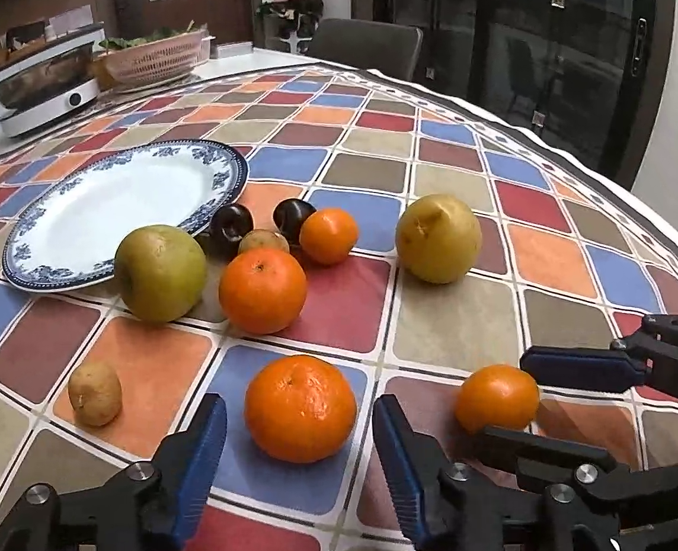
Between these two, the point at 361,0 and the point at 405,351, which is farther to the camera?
the point at 361,0

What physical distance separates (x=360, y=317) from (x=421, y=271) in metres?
0.041

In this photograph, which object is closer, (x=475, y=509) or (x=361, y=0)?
(x=475, y=509)

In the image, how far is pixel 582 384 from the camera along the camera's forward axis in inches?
5.07

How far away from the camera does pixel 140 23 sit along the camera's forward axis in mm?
1587

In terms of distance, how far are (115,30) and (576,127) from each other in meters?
2.363

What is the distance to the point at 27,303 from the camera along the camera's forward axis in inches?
7.06

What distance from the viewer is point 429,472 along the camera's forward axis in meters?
0.076

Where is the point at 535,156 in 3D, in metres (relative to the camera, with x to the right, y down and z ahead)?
(0.244, -0.150, 0.387)

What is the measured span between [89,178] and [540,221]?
0.415 metres

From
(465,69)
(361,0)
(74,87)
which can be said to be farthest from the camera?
(361,0)

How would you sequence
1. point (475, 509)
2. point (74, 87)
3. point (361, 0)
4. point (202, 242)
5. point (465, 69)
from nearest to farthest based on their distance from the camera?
point (475, 509), point (202, 242), point (74, 87), point (465, 69), point (361, 0)

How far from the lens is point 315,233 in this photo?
19.6 cm

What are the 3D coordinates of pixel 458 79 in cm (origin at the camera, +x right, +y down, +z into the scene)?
(57.1, -91.5, 145.7)

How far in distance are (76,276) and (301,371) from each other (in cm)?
16.1

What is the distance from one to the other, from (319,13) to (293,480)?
2.318m

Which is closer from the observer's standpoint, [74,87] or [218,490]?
[218,490]

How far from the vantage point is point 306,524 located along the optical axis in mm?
108

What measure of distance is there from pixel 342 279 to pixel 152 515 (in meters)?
0.159

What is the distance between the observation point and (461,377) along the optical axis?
158mm

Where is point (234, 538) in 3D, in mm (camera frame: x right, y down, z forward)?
(-35, 93, 101)

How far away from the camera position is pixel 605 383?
4.74 inches

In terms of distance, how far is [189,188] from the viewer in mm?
272
